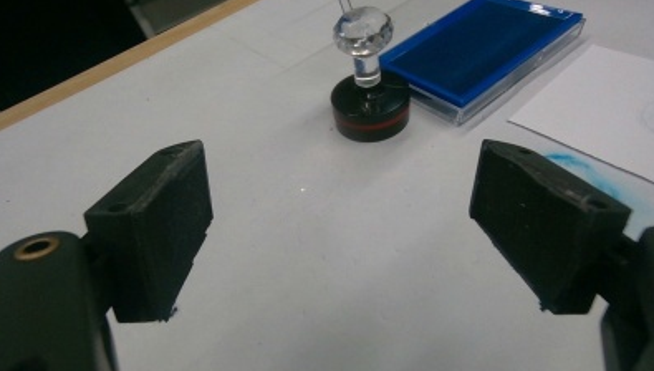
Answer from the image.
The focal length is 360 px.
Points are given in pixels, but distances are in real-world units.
Work out how far the spot at pixel x=398, y=17 is from the spot at pixel x=423, y=340. A rough figure will do. Don't use digits.
thirty centimetres
Is it the spot at pixel x=396, y=348 or the spot at pixel x=398, y=17 that's closer to the camera?
the spot at pixel x=396, y=348
Tell me the distance from the viewpoint to the spot at pixel x=629, y=96. A rough figure will do. Don't use digits.
twenty-three centimetres
I want the one farther from the camera, the spot at pixel x=336, y=264 or the spot at pixel x=423, y=340.
the spot at pixel x=336, y=264
The spot at pixel x=151, y=146 is how far from the camera? A rough figure will do. Don't use digits.
twenty-eight centimetres
What's the range from the camera to the spot at pixel x=600, y=43? A rough figure will do. Don't use digits.
twenty-seven centimetres
